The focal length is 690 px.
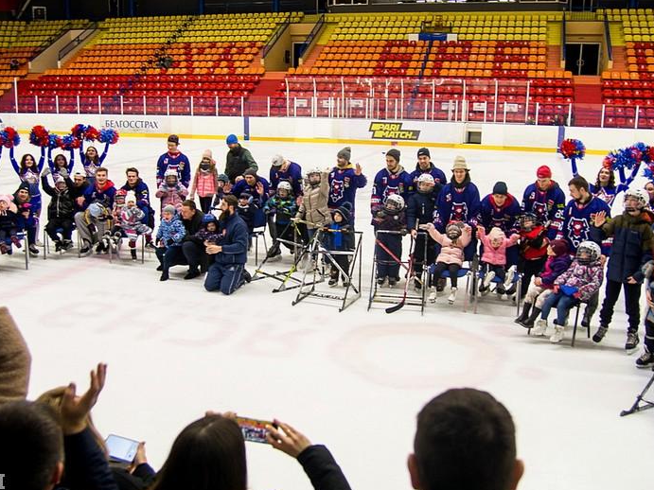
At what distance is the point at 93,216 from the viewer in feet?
31.2

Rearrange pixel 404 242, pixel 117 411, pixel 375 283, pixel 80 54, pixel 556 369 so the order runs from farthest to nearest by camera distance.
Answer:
1. pixel 80 54
2. pixel 404 242
3. pixel 375 283
4. pixel 556 369
5. pixel 117 411

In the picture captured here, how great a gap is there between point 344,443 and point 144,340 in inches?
107

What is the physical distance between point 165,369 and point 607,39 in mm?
27953

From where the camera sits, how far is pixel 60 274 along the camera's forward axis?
8.85m

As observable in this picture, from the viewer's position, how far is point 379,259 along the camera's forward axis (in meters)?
8.41

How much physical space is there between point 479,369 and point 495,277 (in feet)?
8.41

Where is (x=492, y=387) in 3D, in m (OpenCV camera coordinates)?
(1.34, 1.15, 5.56)

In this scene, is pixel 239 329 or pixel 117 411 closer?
pixel 117 411

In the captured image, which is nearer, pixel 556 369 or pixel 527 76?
pixel 556 369

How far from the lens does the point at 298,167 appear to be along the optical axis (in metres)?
9.96

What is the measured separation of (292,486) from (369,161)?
15659 mm

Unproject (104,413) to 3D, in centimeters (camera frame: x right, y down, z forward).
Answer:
(-161, 123, 501)

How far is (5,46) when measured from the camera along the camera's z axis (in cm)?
3585

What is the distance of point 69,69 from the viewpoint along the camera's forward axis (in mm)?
34282

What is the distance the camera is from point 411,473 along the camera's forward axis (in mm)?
1717

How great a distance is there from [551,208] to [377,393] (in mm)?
3352

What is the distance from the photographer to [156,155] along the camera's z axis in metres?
20.2

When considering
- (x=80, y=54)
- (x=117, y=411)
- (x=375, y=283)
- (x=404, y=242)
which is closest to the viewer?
(x=117, y=411)

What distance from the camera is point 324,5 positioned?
35535 mm

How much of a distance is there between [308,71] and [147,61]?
8656 millimetres

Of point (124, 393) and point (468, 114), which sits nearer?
point (124, 393)

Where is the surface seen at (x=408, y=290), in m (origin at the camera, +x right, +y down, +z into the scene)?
(1.01, 0.57, 8.49)
